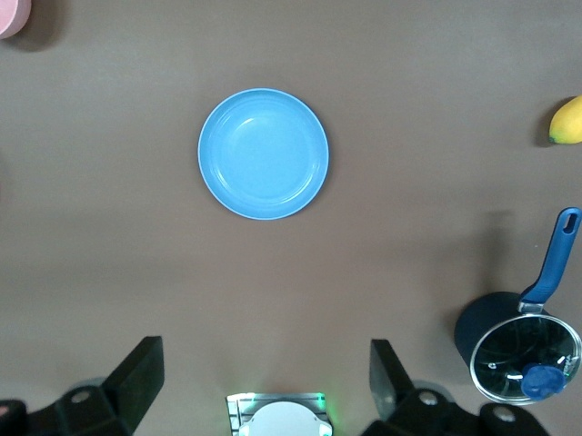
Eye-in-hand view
depth reading for the surface at <310, 351>:
65.8 cm
the blue plate @ <264, 153> camera range:
54.8 cm
the surface at <74, 384> depth from viewpoint:
70.0 cm
